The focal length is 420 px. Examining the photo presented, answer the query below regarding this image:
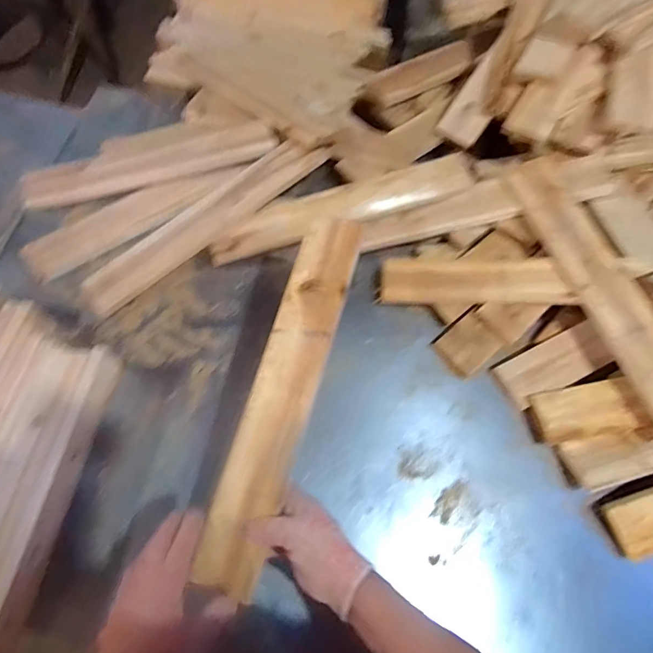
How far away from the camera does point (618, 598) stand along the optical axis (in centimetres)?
63.3

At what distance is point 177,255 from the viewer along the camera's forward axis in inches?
29.39

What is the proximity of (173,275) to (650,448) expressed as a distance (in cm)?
82.7

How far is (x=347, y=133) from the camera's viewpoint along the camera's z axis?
2.778 feet

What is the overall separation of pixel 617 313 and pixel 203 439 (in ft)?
2.261

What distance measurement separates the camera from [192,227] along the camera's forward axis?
0.767m

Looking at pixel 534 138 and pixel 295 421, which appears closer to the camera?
pixel 295 421

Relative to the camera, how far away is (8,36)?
147.6 centimetres

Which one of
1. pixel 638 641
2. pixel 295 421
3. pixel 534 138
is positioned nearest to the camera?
pixel 295 421

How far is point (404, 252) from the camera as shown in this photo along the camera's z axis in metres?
0.820

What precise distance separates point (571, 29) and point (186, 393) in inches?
37.04

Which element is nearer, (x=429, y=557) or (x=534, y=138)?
(x=429, y=557)

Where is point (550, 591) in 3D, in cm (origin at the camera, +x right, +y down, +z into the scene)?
(33.2, 39.3, 62.7)

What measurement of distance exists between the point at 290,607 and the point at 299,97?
3.126ft

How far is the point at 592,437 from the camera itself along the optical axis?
26.26 inches

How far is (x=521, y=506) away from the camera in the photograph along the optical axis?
66.5 centimetres

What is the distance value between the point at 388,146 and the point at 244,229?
0.358 meters

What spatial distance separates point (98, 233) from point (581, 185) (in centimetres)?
89.8

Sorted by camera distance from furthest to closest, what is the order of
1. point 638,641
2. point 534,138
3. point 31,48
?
point 31,48
point 534,138
point 638,641

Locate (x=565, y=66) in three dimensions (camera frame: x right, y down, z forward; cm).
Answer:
(44.8, -49.0, 80.2)

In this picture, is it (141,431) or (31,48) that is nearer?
(141,431)

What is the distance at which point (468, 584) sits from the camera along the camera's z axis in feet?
1.992

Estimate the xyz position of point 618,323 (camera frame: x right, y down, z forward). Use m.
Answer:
(0.464, -0.004, 0.679)
